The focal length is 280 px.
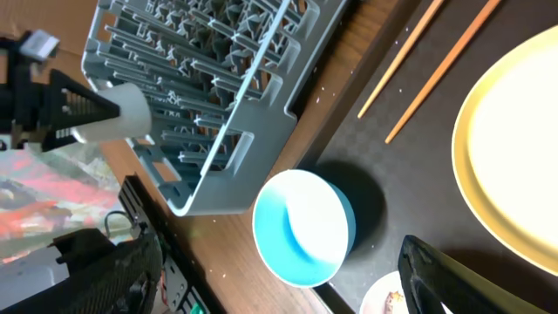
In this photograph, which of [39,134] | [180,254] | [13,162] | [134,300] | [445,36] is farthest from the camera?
[13,162]

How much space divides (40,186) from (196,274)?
72.3cm

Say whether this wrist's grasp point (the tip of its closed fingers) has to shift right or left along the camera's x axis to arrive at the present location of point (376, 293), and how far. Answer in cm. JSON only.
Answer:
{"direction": "right", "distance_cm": 8.7}

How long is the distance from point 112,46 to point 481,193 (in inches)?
27.16

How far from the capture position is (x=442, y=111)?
258mm

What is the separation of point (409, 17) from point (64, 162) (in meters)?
1.00

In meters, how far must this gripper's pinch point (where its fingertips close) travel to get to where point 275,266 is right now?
0.24

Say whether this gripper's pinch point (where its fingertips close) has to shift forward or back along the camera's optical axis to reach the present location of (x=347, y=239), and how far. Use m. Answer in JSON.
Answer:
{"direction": "forward", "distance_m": 0.163}

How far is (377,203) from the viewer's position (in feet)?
0.95

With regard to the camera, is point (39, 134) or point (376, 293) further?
point (39, 134)

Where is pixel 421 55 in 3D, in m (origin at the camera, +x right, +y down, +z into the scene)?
(0.141, -0.097, 0.273)

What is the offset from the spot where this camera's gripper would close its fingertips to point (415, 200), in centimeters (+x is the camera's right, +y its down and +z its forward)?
(13.2, 0.7, 17.3)

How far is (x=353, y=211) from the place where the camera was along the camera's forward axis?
0.30 metres

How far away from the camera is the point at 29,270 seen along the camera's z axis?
0.36 metres

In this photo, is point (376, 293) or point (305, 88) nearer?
point (376, 293)

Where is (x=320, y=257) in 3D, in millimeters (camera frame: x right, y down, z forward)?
(50, 116, 321)

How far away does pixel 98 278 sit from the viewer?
0.214ft

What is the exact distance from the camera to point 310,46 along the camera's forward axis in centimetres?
30.5

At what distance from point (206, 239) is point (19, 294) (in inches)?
9.04

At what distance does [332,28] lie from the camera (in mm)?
310

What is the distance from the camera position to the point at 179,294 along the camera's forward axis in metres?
0.45

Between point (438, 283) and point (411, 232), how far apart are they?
0.22m

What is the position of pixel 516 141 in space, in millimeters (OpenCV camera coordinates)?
(191, -11, 222)

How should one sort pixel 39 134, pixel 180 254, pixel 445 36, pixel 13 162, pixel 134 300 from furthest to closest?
pixel 13 162, pixel 180 254, pixel 39 134, pixel 445 36, pixel 134 300

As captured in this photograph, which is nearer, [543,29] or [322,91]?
[543,29]

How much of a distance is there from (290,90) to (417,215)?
184mm

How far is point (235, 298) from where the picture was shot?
40.8 centimetres
